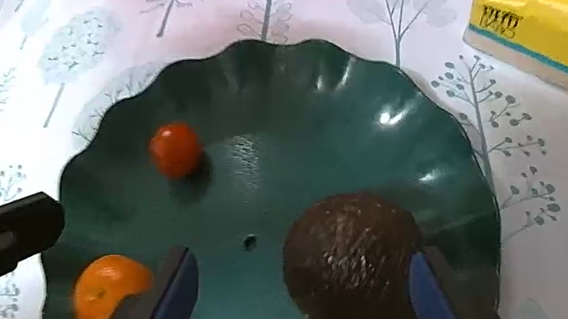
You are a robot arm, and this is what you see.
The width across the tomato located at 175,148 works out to 27 mm.
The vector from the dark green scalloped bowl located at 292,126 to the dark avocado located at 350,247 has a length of 101 mm.
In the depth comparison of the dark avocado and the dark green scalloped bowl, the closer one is the dark avocado.
